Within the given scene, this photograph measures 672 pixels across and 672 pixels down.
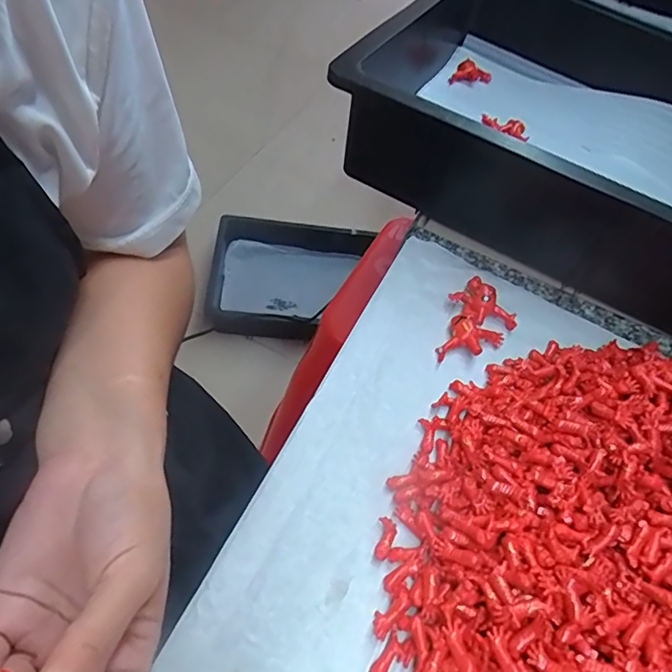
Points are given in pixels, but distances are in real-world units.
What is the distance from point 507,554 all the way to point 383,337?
158mm

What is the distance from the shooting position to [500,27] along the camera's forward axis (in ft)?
1.816

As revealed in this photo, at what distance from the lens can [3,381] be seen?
22.8cm

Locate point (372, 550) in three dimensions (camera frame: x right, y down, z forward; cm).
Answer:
(1.9, 11.1, 27.3)

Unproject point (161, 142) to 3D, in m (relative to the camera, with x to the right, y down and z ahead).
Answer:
(-0.099, -0.110, 0.300)

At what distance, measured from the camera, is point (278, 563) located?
261 millimetres

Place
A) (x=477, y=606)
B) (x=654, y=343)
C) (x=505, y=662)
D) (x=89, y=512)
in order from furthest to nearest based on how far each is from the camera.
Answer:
(x=654, y=343), (x=477, y=606), (x=505, y=662), (x=89, y=512)

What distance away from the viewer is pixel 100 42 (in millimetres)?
221

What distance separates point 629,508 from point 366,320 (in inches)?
7.43

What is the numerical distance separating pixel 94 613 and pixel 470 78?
22.87 inches

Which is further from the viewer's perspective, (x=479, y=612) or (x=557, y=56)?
(x=557, y=56)

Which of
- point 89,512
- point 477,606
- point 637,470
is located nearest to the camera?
point 89,512

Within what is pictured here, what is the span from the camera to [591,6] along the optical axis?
1.637 ft

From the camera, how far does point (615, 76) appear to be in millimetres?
498

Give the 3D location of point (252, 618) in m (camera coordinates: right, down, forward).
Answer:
(-0.039, 0.131, 0.245)

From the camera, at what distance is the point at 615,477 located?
284mm

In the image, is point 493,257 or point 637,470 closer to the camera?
point 637,470

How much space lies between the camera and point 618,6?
1.664ft

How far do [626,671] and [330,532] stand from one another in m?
0.141

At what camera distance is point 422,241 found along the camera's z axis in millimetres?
413

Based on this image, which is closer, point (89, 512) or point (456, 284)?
point (89, 512)

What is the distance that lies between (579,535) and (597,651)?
5.0 centimetres

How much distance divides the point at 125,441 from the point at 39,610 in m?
0.069
